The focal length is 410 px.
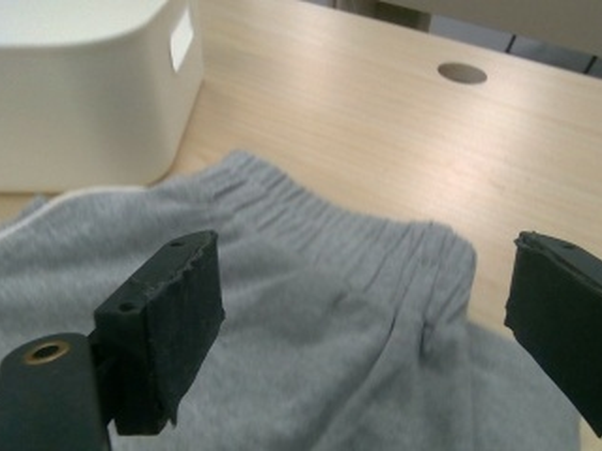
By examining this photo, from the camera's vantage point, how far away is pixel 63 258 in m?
0.162

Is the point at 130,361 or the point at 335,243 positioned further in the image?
the point at 335,243

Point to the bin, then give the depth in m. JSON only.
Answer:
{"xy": [49, 96], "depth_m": 0.209}

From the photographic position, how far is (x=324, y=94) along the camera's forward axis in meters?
0.357

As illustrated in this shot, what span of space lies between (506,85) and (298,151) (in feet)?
0.778

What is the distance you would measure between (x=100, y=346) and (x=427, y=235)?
5.72 inches

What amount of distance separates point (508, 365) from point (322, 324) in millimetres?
78

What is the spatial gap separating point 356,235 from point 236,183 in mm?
61

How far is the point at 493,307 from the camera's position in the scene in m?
0.204

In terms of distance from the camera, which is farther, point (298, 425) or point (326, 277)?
point (326, 277)

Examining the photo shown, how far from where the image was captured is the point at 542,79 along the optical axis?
0.399 meters

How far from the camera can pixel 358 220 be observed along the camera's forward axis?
0.632 feet

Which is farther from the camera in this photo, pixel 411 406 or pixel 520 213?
pixel 520 213

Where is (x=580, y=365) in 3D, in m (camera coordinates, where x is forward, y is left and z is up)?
(0.072, -0.052, -0.026)

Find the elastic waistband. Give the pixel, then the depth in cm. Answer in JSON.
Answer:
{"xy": [343, 247], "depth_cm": 18.2}

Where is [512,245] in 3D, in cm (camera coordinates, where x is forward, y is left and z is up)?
(23.5, -12.6, -1.2)

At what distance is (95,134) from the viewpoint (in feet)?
0.754

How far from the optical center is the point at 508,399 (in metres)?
0.148

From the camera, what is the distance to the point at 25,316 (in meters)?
0.155
